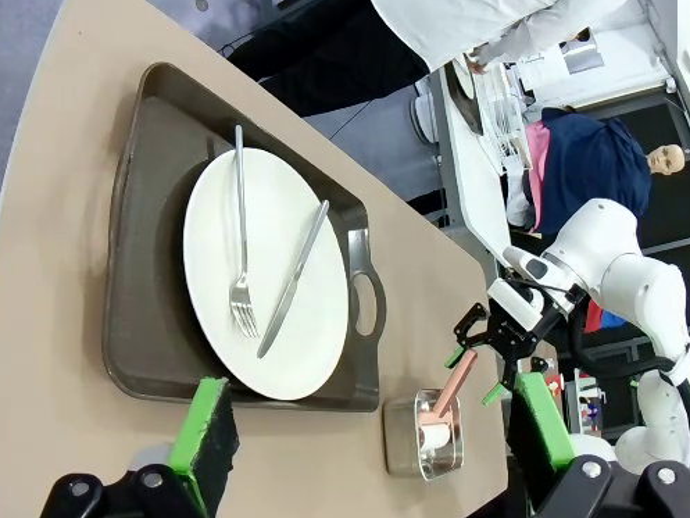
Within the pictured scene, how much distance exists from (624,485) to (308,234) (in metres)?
0.503

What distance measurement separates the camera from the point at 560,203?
221.2cm

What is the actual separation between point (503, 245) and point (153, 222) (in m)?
1.478

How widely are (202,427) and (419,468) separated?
0.565 m

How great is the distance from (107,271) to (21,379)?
4.00 inches

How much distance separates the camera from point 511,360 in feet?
2.210

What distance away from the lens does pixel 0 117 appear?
102.9 cm

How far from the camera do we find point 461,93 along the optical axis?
158.7 cm

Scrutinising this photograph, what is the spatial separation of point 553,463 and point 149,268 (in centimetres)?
35.6

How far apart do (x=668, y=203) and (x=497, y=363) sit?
3994 mm

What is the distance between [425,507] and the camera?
717 millimetres

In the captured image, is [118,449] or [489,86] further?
[489,86]

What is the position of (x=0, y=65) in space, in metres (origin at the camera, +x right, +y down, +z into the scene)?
(-0.905, -0.495, 1.033)

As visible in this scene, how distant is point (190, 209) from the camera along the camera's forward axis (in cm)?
41.8

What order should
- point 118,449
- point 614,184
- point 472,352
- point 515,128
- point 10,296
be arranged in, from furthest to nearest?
point 614,184 → point 515,128 → point 472,352 → point 118,449 → point 10,296

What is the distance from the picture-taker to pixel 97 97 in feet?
1.211

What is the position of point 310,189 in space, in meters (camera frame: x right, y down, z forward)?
(-0.043, -0.085, 0.614)

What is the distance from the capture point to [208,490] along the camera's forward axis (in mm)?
111

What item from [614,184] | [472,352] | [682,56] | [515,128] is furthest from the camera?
[682,56]

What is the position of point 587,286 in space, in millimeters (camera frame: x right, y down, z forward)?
(340, 40, 652)

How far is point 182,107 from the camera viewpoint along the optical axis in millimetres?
448

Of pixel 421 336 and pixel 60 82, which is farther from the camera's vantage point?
pixel 421 336

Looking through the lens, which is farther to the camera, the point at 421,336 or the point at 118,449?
the point at 421,336
